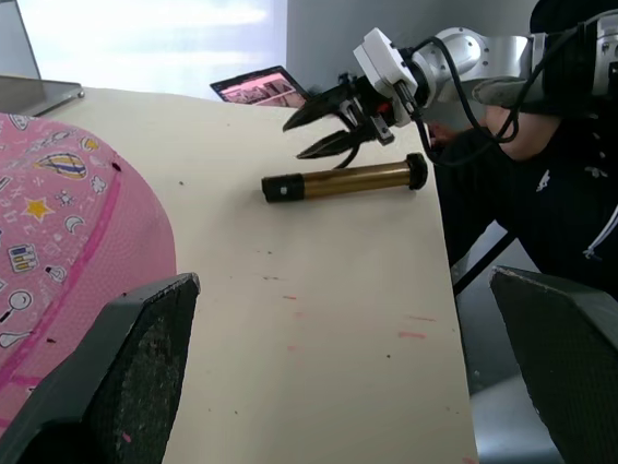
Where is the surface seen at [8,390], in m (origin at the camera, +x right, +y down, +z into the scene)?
(-0.103, 0.054, 0.143)

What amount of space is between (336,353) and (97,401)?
0.254 metres

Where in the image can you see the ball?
[33,274]

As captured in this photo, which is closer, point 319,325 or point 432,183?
point 319,325

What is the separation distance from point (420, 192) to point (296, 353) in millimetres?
310

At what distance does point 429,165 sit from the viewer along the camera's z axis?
655mm

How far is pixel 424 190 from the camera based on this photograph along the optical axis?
0.546m

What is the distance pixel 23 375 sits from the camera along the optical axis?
14.4 cm

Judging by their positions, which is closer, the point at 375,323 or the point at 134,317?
the point at 134,317

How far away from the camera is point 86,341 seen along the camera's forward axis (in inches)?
2.60

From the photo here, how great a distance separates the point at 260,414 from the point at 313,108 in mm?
296

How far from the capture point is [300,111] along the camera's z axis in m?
0.443

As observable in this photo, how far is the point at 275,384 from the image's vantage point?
272mm

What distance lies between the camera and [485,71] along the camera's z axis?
419mm

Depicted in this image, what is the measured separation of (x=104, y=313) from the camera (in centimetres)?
7.2

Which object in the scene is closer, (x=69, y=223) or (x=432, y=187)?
(x=69, y=223)

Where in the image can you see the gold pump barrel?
[340,179]

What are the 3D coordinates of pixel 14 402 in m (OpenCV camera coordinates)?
(-0.101, 0.059, 0.144)

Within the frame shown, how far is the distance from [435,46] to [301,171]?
201 millimetres
